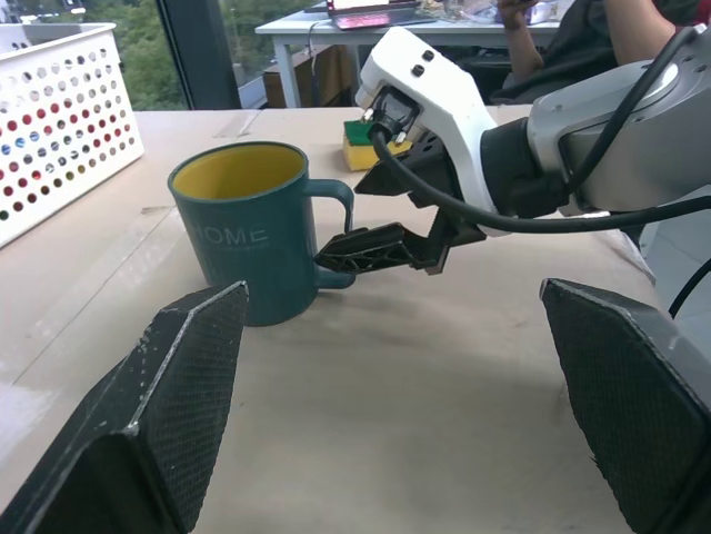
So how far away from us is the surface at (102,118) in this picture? 45 centimetres.
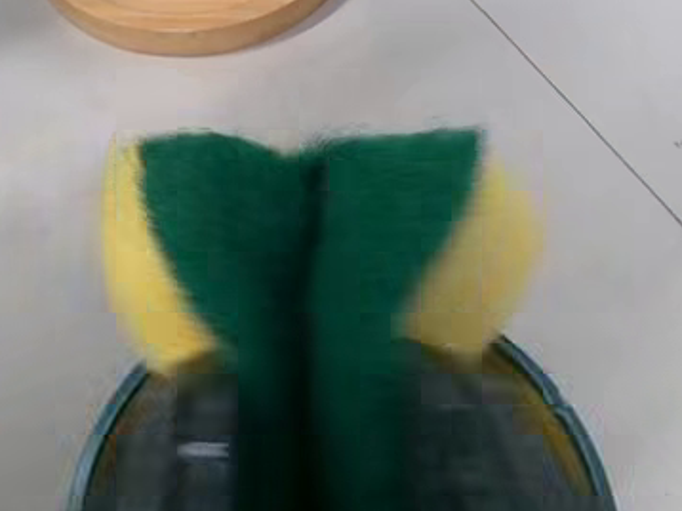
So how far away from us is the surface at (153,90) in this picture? 25 centimetres.
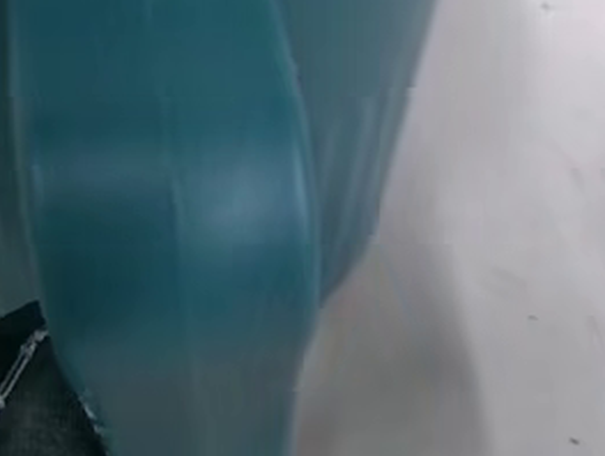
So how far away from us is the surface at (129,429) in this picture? 7 centimetres.
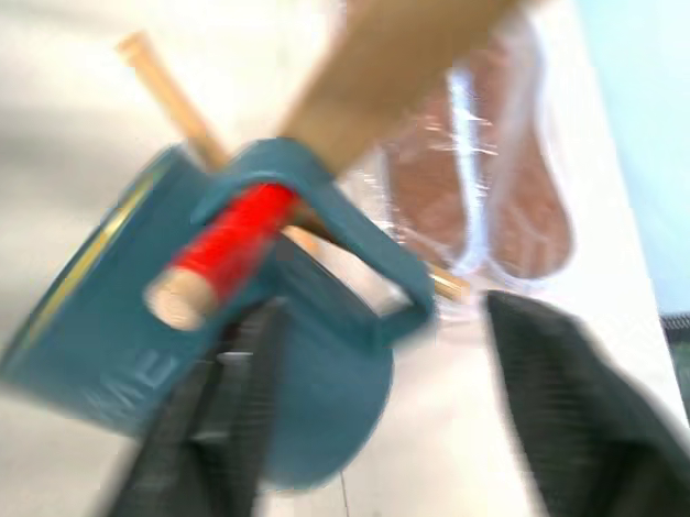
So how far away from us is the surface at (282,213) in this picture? 9 centimetres.
